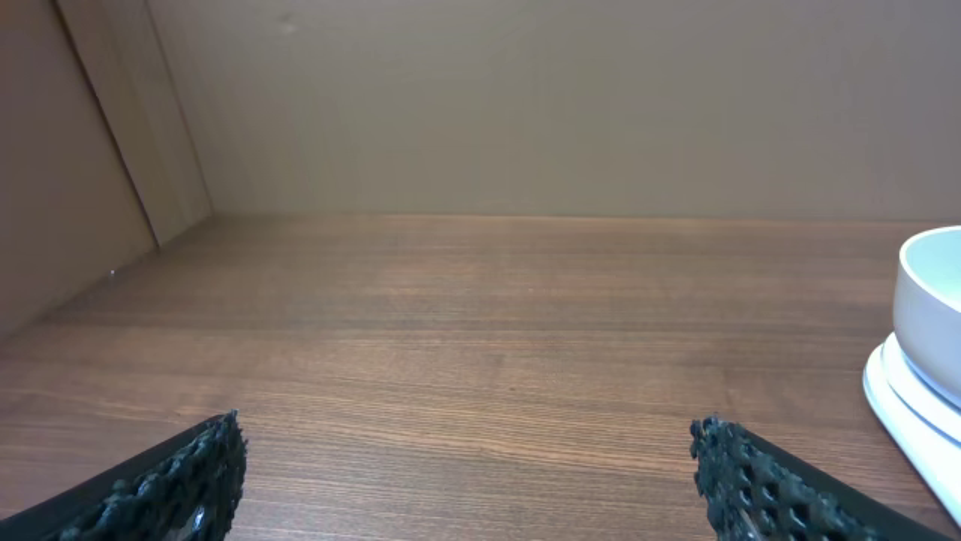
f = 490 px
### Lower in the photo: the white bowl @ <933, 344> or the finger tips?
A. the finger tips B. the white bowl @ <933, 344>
A

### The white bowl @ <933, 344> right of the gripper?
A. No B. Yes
B

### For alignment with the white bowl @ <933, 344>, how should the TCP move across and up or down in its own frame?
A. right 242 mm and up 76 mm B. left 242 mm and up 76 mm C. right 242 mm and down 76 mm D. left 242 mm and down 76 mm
C

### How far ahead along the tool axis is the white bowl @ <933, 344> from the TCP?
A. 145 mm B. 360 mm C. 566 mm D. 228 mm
A

